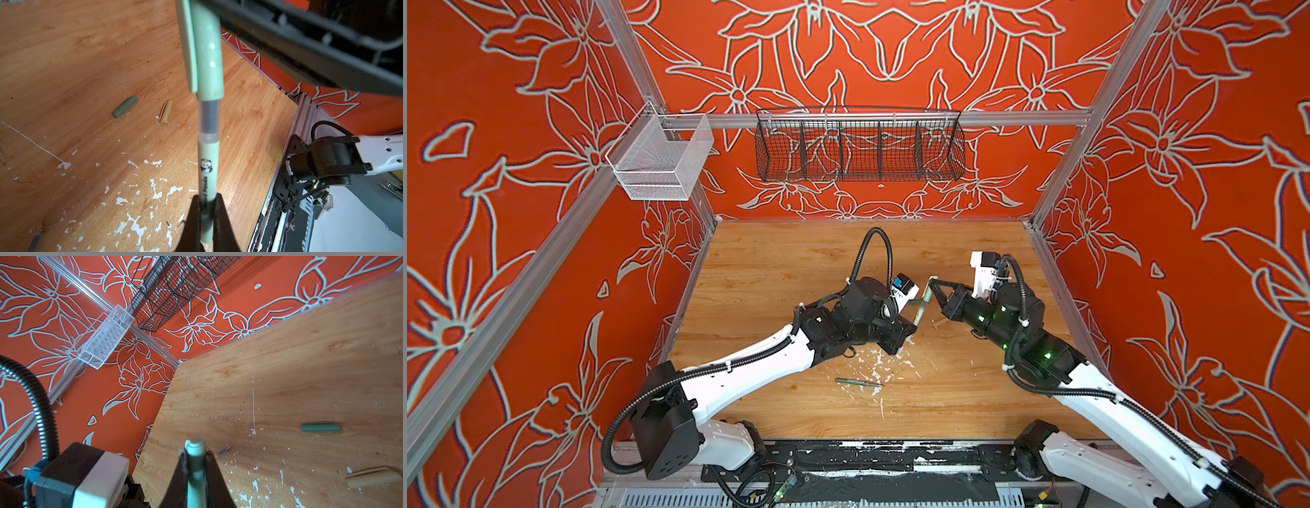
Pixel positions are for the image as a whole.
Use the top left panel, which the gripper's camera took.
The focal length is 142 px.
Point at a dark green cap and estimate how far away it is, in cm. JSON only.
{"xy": [124, 106], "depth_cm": 29.9}
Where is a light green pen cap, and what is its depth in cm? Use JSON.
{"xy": [207, 54], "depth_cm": 5.9}
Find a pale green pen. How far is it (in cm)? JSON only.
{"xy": [204, 170], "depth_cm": 7.9}
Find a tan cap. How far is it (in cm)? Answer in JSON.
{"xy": [165, 111], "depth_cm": 32.5}
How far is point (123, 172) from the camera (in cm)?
25.9
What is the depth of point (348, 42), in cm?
4.5
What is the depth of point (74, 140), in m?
0.26
